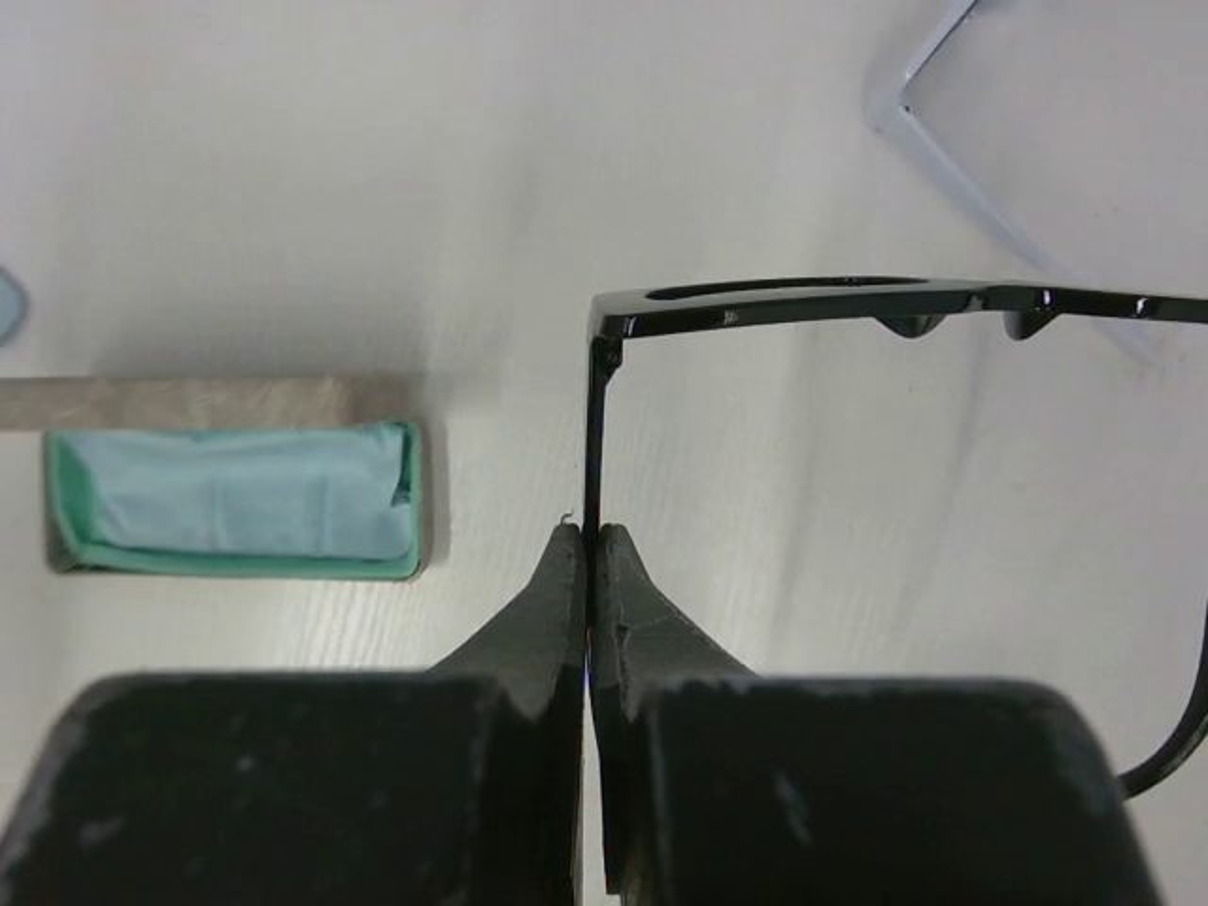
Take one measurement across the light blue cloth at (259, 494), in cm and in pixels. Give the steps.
Physical size ≈ 13.7 cm
Endpoints: (95, 499), (406, 491)
Size in the image = √((406 − 95)² + (499 − 491)²) = 311 px
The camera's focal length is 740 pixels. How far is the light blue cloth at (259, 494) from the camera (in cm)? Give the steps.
Distance from the camera = focal length × physical size / size in the image = 740 × 13.7 / 311 = 32.6 cm
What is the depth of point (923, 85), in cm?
28.9
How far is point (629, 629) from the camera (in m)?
0.091
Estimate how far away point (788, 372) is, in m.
0.299
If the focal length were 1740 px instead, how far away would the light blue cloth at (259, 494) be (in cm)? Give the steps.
Distance from the camera = focal length × physical size / size in the image = 1740 × 13.7 / 311 = 76.6 cm
